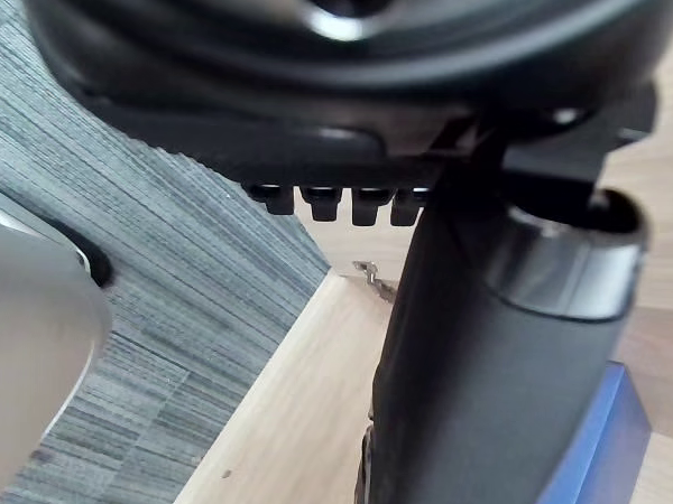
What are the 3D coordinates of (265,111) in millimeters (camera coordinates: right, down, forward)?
(-10, -20, 48)

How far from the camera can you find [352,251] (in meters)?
0.559

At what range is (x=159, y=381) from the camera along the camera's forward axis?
551 mm

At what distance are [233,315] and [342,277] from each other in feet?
0.714

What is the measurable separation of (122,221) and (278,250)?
0.249 metres

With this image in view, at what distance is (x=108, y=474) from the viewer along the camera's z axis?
0.516m

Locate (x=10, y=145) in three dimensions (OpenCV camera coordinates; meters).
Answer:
(-0.419, -0.137, 0.446)

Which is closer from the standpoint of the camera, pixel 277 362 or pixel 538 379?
pixel 538 379

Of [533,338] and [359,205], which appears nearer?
[533,338]

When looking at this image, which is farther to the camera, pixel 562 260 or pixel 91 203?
pixel 91 203

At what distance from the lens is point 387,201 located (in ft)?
0.379

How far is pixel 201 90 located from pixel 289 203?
7.0 centimetres

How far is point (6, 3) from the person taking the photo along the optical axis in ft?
1.412

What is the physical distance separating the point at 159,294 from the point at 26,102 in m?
0.302

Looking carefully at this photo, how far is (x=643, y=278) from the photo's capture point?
0.237m

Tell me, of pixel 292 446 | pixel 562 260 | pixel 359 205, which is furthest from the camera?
pixel 292 446

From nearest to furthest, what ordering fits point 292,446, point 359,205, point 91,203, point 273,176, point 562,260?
point 562,260 < point 273,176 < point 359,205 < point 91,203 < point 292,446

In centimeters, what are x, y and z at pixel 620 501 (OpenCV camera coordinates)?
(36.7, 32.2, 39.4)

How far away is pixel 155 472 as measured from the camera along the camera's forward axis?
55.1cm

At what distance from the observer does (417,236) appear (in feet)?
0.199

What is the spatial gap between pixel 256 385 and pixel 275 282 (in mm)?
196

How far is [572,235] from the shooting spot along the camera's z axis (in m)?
0.040
